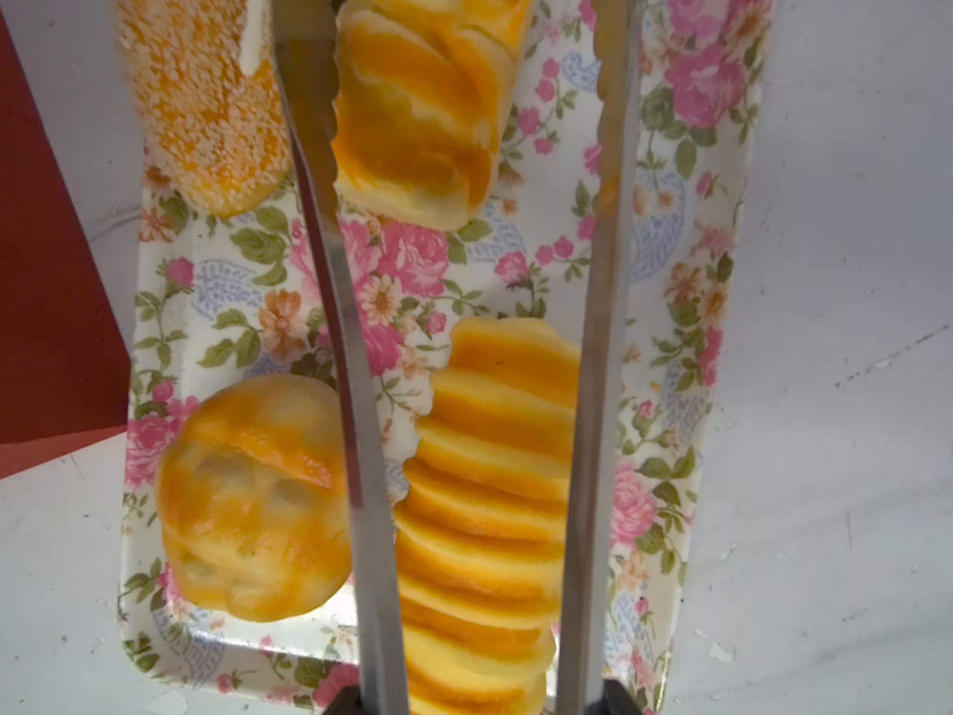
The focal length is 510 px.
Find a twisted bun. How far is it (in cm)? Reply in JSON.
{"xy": [427, 105], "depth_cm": 15.0}
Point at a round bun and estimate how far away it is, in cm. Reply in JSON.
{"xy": [250, 500], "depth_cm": 16.2}
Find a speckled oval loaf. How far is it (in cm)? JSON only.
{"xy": [198, 88], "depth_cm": 15.4}
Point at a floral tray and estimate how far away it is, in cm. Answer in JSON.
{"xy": [686, 286], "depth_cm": 19.6}
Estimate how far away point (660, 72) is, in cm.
19.0
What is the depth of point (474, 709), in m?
0.172
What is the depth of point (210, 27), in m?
0.148
